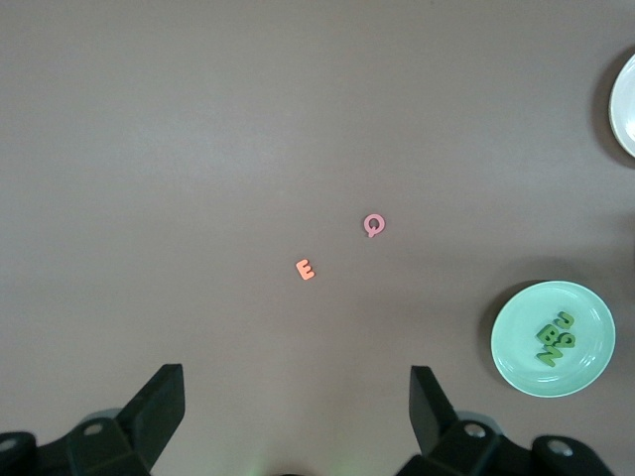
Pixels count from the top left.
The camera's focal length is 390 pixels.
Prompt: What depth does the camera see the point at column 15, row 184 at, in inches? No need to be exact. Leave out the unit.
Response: 26

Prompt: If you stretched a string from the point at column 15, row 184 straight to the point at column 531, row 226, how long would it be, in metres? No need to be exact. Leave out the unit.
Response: 0.87

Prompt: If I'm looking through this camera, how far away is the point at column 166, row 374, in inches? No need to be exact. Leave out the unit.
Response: 5

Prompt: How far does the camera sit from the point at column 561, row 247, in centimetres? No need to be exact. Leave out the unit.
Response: 63

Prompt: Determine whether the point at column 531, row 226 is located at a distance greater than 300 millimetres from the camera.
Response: Yes

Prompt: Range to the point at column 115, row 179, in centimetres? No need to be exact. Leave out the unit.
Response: 64

